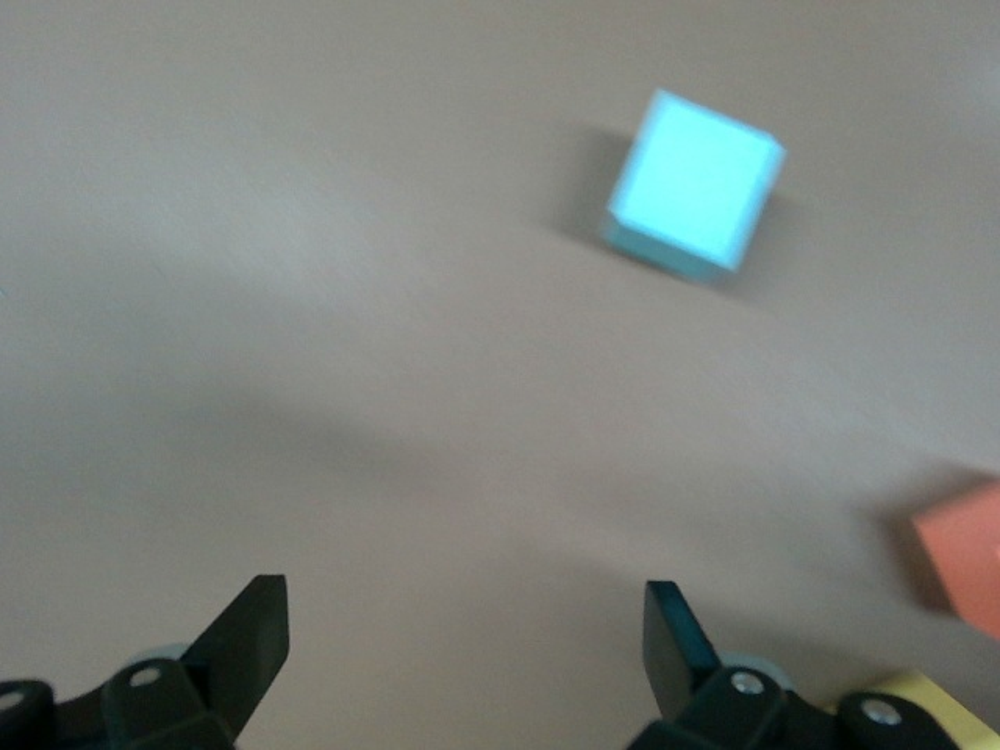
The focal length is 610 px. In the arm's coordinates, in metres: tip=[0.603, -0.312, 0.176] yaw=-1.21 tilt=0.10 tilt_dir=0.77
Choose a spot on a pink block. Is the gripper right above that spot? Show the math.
Pink block: pixel (960, 530)
Going straight down, the gripper lands at: (501, 492)
Gap right in the picture ≈ 0.245 m
Gap up in the picture ≈ -0.022 m
Picture right, in the arm's axes = (cos(yaw), sin(yaw)) = (cos(-1.21), sin(-1.21)) = (0.353, -0.936)
Picture up, in the arm's axes = (-sin(yaw), cos(yaw)) = (0.936, 0.353)
Move = gap right × picture right + gap up × picture up = 0.245 × (0.353, -0.936) + (-0.022) × (0.936, 0.353) = (0.066, -0.237) m
New position = tip + move = (0.603, -0.312) + (0.066, -0.237) = (0.669, -0.549) m
Length of the move = √(0.066² + (-0.237)²) = 0.246 m
Lined up (within 0.02 m)? 0.246 ≥ 0.02, so no
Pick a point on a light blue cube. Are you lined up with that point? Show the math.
Light blue cube: pixel (699, 172)
Going straight down, the gripper lands at: (501, 492)
Gap right in the picture ≈ 0.099 m
Gap up in the picture ≈ 0.156 m
Picture right, in the arm's axes = (cos(yaw), sin(yaw)) = (cos(-1.21), sin(-1.21)) = (0.353, -0.936)
Picture up, in the arm's axes = (-sin(yaw), cos(yaw)) = (0.936, 0.353)
Move = gap right × picture right + gap up × picture up = 0.099 × (0.353, -0.936) + 0.156 × (0.936, 0.353) = (0.181, -0.038) m
New position = tip + move = (0.603, -0.312) + (0.181, -0.038) = (0.784, -0.350) m
Length of the move = √(0.181² + (-0.038)²) = 0.185 m
Lined up (within 0.02 m)? 0.185 ≥ 0.02, so no
